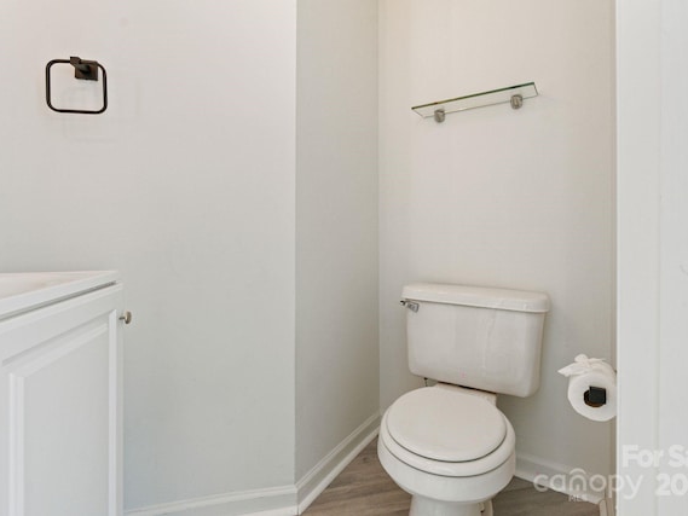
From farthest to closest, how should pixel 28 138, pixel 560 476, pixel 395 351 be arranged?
pixel 395 351, pixel 560 476, pixel 28 138

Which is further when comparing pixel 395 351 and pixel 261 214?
pixel 395 351

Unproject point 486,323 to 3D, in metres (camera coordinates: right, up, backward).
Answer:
(0.54, -0.25, -1.28)

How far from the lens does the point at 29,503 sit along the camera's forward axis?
0.56m

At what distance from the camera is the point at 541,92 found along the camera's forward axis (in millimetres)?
1344

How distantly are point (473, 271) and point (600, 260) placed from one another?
1.53 ft

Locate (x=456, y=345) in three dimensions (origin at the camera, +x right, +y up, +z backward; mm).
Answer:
(440, -340, -1328)

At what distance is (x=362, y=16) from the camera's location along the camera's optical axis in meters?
1.63

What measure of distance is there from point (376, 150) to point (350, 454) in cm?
146

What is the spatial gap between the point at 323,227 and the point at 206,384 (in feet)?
2.32

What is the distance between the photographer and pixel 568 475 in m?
1.32

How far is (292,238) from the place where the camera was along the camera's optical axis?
1261 mm

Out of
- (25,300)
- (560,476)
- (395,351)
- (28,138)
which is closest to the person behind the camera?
(25,300)

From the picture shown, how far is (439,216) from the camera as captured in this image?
160cm

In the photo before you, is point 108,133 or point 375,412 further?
point 375,412

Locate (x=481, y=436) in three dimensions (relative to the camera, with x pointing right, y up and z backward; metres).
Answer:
(0.39, -0.51, -0.96)

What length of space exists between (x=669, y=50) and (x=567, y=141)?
1141mm

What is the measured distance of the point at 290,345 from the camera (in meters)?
1.26

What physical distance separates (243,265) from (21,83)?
84 centimetres

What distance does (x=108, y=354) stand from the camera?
84cm

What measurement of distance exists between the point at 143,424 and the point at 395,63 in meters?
1.85

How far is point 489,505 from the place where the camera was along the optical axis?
1.20 meters

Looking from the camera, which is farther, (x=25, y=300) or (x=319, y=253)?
(x=319, y=253)
